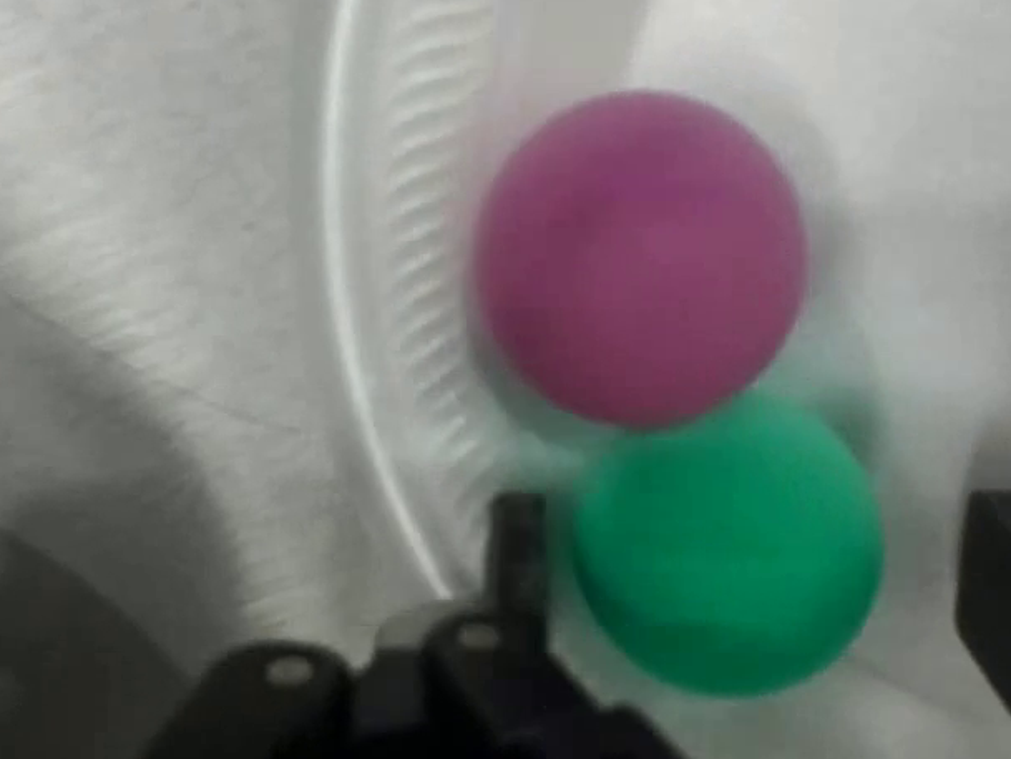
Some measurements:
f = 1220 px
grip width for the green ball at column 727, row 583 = 4.1 cm
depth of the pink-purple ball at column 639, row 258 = 13.8 cm
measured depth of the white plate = 16.4 cm
